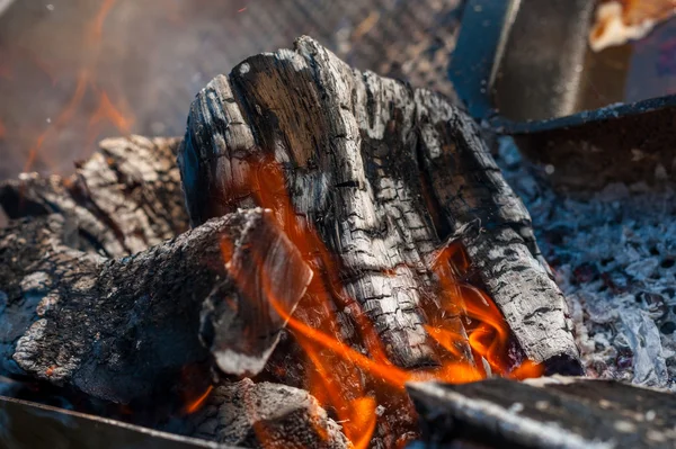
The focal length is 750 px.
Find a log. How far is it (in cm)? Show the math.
Location: (374, 192)
Edge pixels: (212, 81), (580, 368)
Size in the image = sqrt((580 - 212)^2 + (368 - 81)^2) = 467 px
True size: about 28.7 cm
Distance from the camera = focal length * true size / size in the image = 750 * 28.7 / 467 = 46.1 cm
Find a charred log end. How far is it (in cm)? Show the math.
Location: (254, 297)
Edge pixels: (228, 373), (272, 214)
Size in the image = sqrt((272 - 228)^2 + (373 - 214)^2) = 165 px
True size: about 8.2 cm
Distance from the camera = focal length * true size / size in the image = 750 * 8.2 / 165 = 37.3 cm
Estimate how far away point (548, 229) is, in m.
0.575
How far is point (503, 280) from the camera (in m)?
0.449
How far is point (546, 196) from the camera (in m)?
0.594
